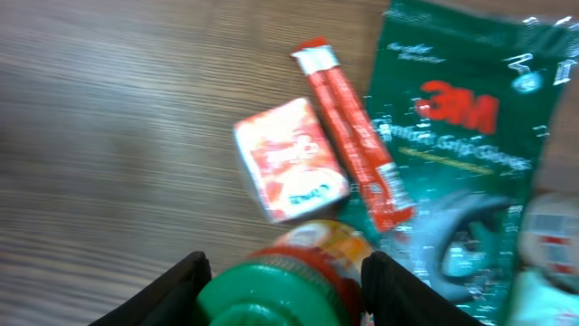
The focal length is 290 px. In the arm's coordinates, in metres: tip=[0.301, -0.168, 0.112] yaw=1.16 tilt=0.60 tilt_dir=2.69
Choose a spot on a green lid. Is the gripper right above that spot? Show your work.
Green lid: at (260, 294)
Spot straight below the gripper: (287, 268)
Error right in the image ~ -0.008 m
Error up in the image ~ -0.002 m
Image right, in the arm's axes = (cos(yaw), sin(yaw)) = (cos(1.16), sin(1.16)) = (0.399, 0.917)
Image up, in the arm's axes = (-sin(yaw), cos(yaw)) = (-0.917, 0.399)
Move = error right * image right + error up * image up = -0.008 * (0.399, 0.917) + (-0.002) * (-0.917, 0.399) = (-0.001, -0.008) m
New position = tip + move = (0.301, -0.168) + (-0.001, -0.008) = (0.300, -0.176) m
Distance to move = sqrt((-0.001)**2 + (-0.008)**2) = 0.008 m
Lined up (within 0.02 m)? 0.008 < 0.02, so yes
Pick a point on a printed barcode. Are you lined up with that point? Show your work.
Printed barcode: at (386, 170)
Spot straight below the gripper: (287, 268)
Error right in the image ~ 0.069 m
Error up in the image ~ 0.044 m
Image right, in the arm's axes = (cos(yaw), sin(yaw)) = (cos(1.16), sin(1.16)) = (0.399, 0.917)
Image up, in the arm's axes = (-sin(yaw), cos(yaw)) = (-0.917, 0.399)
Move = error right * image right + error up * image up = 0.069 * (0.399, 0.917) + 0.044 * (-0.917, 0.399) = (-0.013, 0.081) m
New position = tip + move = (0.301, -0.168) + (-0.013, 0.081) = (0.288, -0.087) m
Distance to move = sqrt((-0.013)**2 + 0.081**2) = 0.082 m
Lined up (within 0.02 m)? 0.082 >= 0.02, so no
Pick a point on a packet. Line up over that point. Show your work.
Packet: at (471, 76)
Spot straight below the gripper: (287, 268)
Error right in the image ~ 0.140 m
Error up in the image ~ 0.118 m
Image right, in the arm's axes = (cos(yaw), sin(yaw)) = (cos(1.16), sin(1.16)) = (0.399, 0.917)
Image up, in the arm's axes = (-sin(yaw), cos(yaw)) = (-0.917, 0.399)
Move = error right * image right + error up * image up = 0.140 * (0.399, 0.917) + 0.118 * (-0.917, 0.399) = (-0.052, 0.175) m
New position = tip + move = (0.301, -0.168) + (-0.052, 0.175) = (0.249, 0.007) m
Distance to move = sqrt((-0.052)**2 + 0.175**2) = 0.183 m
Lined up to begin with (within 0.02 m)? 0.183 >= 0.02, so no
